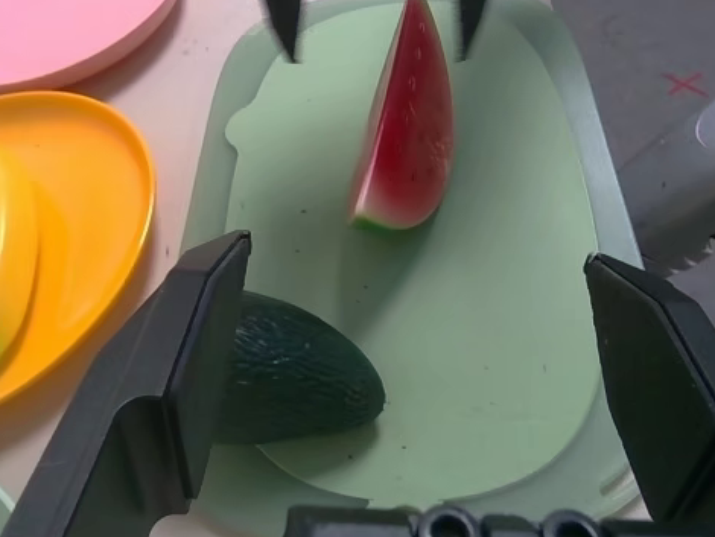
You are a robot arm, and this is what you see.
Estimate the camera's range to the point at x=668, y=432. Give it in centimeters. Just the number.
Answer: 9.2
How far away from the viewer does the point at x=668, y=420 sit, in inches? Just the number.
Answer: 3.6
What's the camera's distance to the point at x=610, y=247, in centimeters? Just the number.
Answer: 26.4
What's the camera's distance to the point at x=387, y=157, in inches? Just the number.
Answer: 9.3
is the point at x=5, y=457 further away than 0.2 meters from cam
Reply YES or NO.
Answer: YES
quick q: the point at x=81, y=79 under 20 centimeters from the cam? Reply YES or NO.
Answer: NO
